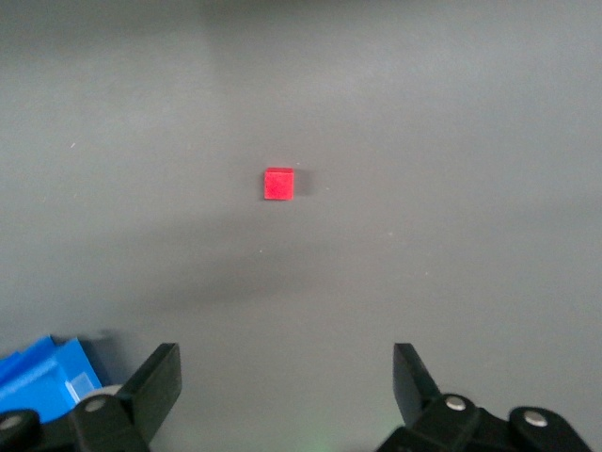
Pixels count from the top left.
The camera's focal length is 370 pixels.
In camera coordinates, the point at (577, 241) has a depth of 537 millimeters.
The range from the camera to the point at (221, 116) is 479 millimeters.
Along the camera's viewing axis, the point at (177, 228) is 524 millimeters out.
From the lens, the point at (527, 130) is about 488 millimeters away.
The distance between the lens and the point at (385, 324) is 575 millimeters.
